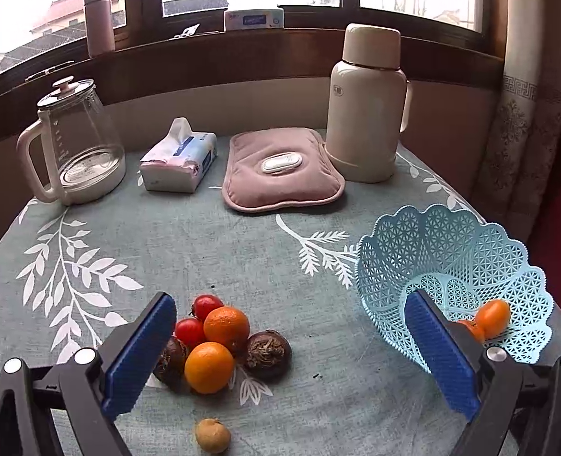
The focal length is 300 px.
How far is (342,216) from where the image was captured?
385 mm

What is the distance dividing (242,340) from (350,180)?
320 mm

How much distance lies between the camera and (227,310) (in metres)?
0.242

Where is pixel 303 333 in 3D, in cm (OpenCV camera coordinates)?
(2.1, 9.8, 26.0)

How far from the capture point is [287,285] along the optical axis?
0.998 ft

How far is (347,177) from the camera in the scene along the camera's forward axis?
463 millimetres

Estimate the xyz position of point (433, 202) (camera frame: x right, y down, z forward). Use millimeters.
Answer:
(230, -36, 401)

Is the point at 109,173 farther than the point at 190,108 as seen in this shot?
No

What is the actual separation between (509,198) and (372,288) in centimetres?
85.7

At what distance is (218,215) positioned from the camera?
388 mm

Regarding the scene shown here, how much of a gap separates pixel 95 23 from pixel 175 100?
0.892 feet

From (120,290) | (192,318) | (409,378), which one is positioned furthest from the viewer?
(120,290)

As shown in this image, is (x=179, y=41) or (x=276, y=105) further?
(x=276, y=105)

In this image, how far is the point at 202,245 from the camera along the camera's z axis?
0.349 m

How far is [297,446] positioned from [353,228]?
26.6cm

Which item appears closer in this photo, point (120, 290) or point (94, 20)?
point (120, 290)

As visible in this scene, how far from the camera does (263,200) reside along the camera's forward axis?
1.289 ft

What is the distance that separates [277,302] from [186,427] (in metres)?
0.151

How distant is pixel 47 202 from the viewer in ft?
1.252

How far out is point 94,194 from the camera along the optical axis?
42.9 centimetres

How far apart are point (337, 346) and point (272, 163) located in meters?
0.280

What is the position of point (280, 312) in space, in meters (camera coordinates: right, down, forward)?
(0.000, 0.082, 0.280)

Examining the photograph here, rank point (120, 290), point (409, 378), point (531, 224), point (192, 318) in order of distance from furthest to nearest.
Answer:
point (531, 224) → point (120, 290) → point (192, 318) → point (409, 378)
